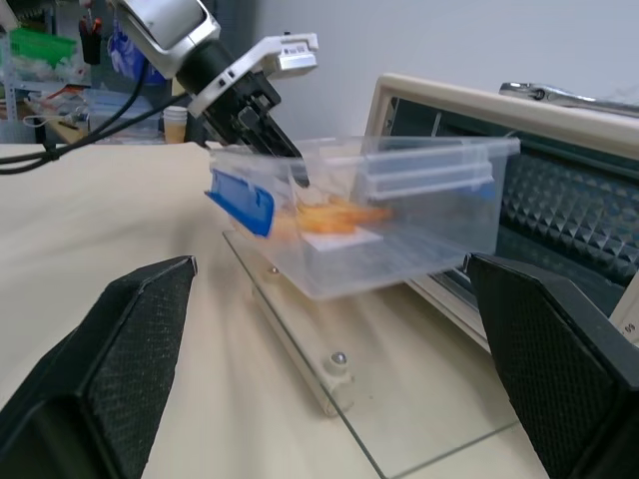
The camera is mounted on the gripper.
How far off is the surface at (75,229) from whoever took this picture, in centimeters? From the viewpoint of this photo, the surface at (75,229) is 40.2 cm away.
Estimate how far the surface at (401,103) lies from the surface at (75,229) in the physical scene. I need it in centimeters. Measured point to point, the surface at (75,229) and the surface at (401,103) are 35.2 cm apart.
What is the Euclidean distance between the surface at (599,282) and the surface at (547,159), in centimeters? Going straight from the surface at (599,282) to the surface at (547,159) covers 9.2 cm.
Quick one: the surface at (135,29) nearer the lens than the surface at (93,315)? nope
